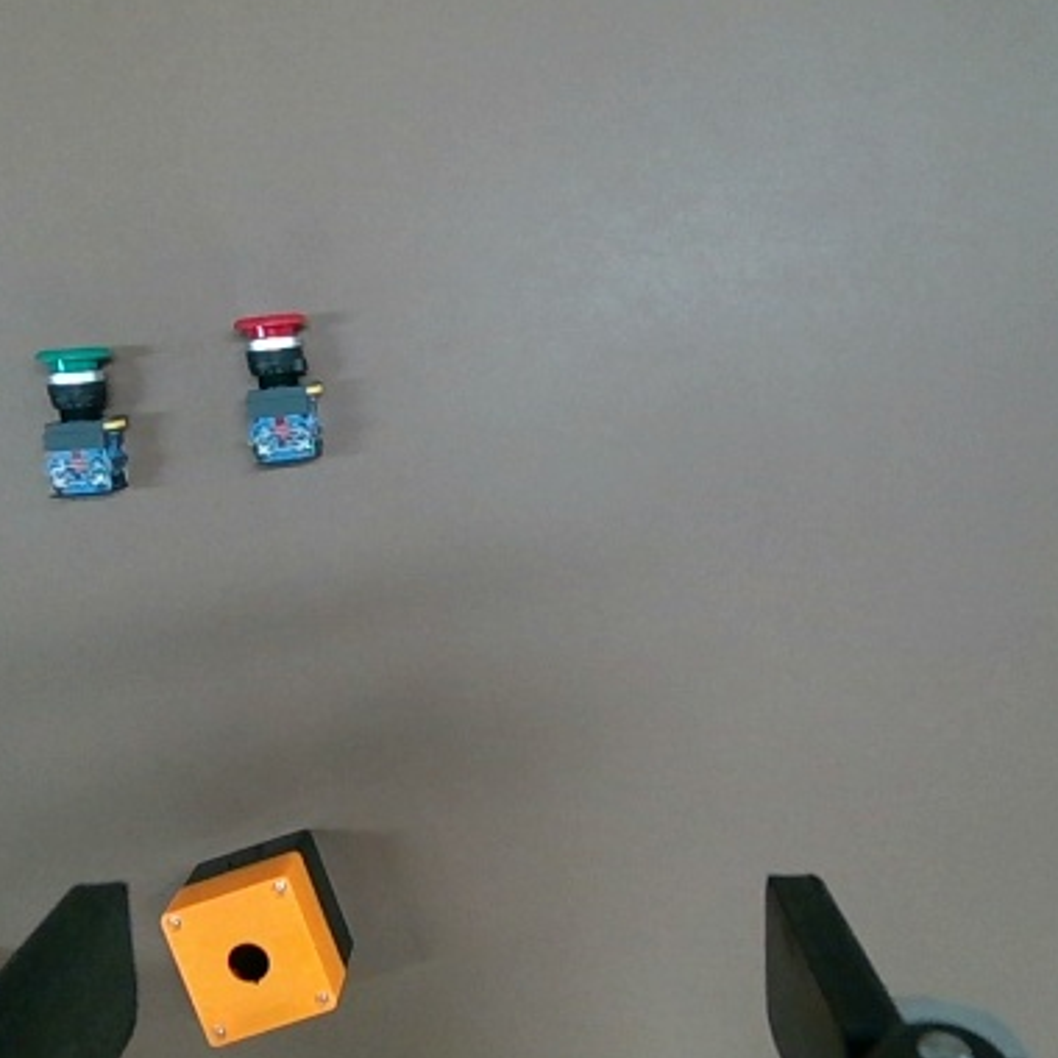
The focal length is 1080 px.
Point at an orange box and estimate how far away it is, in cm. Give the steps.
Pixel: (257, 931)
Opposite edges: (231, 856), (286, 1023)
Size in the image = √((286 - 231)² + (1023 - 856)²) = 176 px
Physical size ≈ 9.3 cm
Depth = focal length × physical size / size in the image = 1080 × 9.3 / 176 = 57.1 cm
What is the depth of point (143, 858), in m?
0.620
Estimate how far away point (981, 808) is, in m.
0.621
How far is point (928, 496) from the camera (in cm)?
60.0
